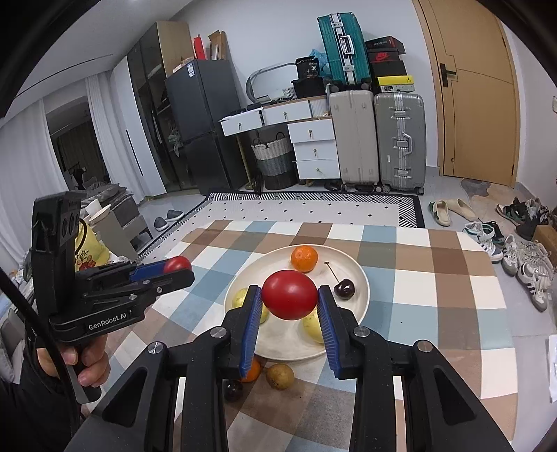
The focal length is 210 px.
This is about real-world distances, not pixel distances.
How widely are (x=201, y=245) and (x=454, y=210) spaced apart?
1.394 metres

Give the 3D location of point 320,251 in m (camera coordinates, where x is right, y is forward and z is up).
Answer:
(0.050, 0.340, -0.017)

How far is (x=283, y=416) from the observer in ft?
0.547

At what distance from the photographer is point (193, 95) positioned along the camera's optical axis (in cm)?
149.7

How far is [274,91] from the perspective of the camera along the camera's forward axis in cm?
167.0

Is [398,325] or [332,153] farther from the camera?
[332,153]

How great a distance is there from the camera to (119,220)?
1.322 m

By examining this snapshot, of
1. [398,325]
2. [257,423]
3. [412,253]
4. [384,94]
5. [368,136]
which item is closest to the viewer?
[257,423]

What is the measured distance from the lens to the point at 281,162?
172.1cm

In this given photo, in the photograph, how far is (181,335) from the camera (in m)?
0.276

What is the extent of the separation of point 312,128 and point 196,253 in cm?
131.4

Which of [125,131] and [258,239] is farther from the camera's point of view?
[125,131]

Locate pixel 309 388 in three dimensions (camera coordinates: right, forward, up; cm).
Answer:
(2.2, 19.0, -15.8)

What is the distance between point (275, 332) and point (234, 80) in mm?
2386

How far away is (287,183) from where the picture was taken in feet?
5.993

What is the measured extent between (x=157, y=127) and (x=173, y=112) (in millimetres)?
507

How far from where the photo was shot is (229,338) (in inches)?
2.92
